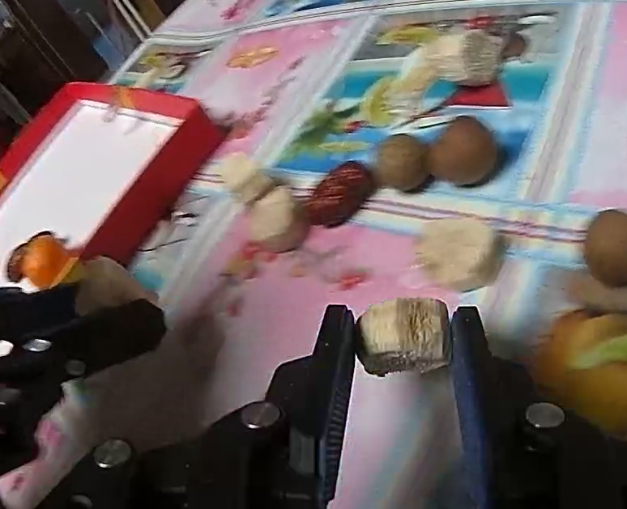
**how far away is the spot at pixel (235, 275) from the camera in this shot
Use cm. Just the number.**
20.9

**Tell me the distance between the camera and the spot at pixel (320, 409). Use cm. Just the number.**
8.9

**What's the depth to the spot at pixel (377, 173), in cm? Just the number.**
18.4

**between the spot at pixel (393, 184) and the spot at pixel (88, 30) which is further from camera**
spot at pixel (88, 30)

